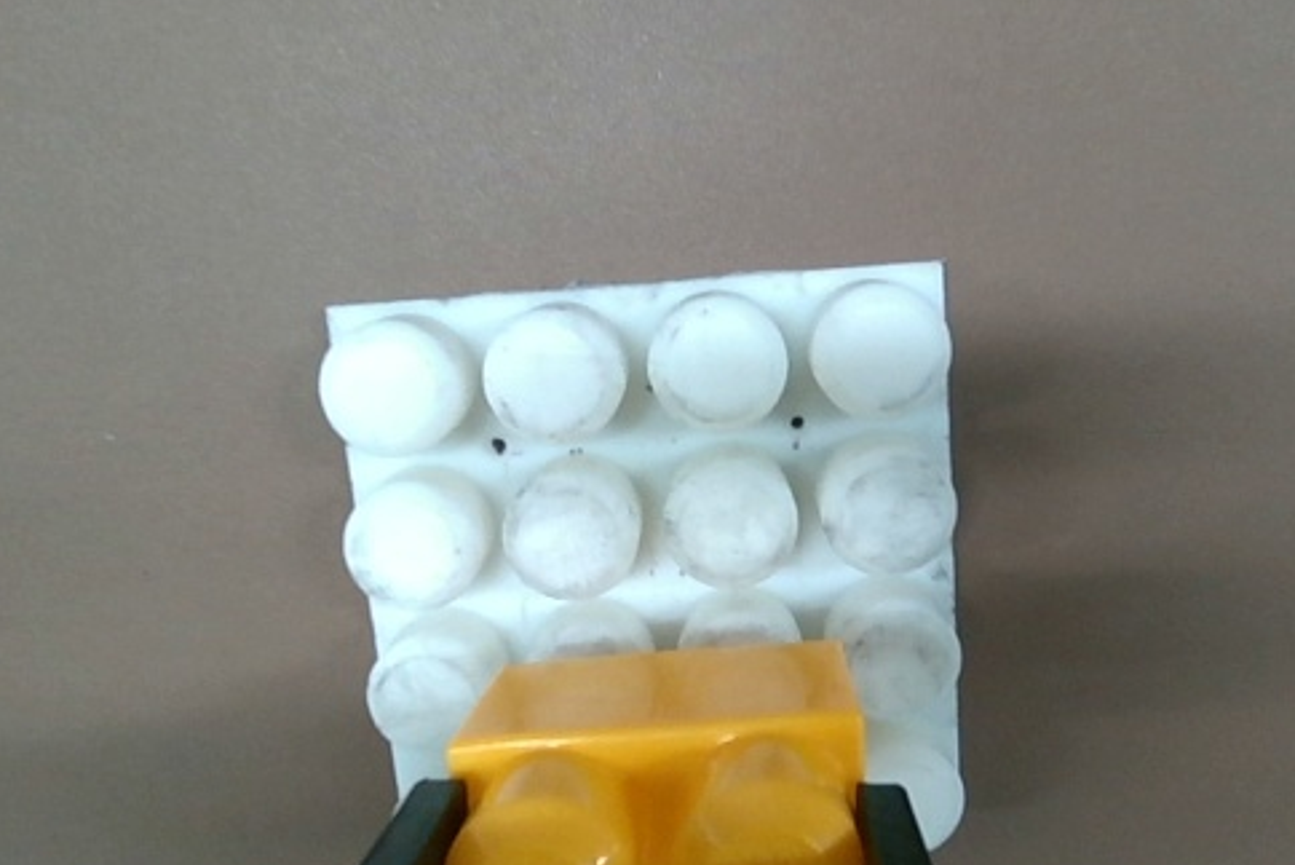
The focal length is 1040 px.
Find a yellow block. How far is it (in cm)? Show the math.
Position in the image: (654, 783)
Endpoints: (464, 825), (851, 798)
Span in the image = sqrt((851 - 464)^2 + (825 - 798)^2) = 388 px
Physical span: about 5.4 cm
Depth = focal length * physical span / span in the image = 1040 * 5.4 / 388 = 14.5 cm
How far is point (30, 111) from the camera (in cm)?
20.9
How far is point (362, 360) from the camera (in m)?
0.201
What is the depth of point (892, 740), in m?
0.220
